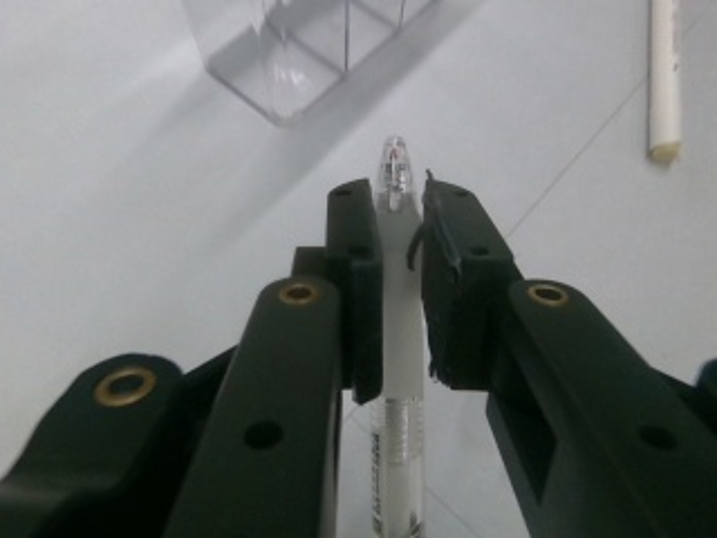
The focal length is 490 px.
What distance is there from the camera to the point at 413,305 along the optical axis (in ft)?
0.37

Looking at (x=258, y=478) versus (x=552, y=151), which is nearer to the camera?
(x=258, y=478)

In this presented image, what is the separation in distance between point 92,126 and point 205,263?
91mm

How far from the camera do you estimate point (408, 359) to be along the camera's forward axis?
0.12 meters

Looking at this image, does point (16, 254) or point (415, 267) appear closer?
point (415, 267)

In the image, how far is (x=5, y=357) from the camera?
0.18 metres

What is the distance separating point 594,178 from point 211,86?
18.4 cm

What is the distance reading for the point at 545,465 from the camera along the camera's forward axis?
0.236 feet

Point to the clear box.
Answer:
(303,45)

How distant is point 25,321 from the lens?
0.611ft

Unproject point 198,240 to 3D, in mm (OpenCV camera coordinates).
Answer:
(-66, -12, 201)

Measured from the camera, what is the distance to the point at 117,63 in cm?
23.7

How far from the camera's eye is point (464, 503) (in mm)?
166

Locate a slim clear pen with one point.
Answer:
[397, 178]

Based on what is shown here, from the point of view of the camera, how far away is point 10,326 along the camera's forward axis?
18.5 centimetres

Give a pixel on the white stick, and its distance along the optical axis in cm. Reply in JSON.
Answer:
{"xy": [664, 79], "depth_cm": 22.6}

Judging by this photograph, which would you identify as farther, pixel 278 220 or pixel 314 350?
pixel 278 220

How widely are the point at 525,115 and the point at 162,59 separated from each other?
0.18 m

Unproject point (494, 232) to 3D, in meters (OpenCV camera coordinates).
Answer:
(0.026, -0.007, 0.092)

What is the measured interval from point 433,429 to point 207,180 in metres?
0.14
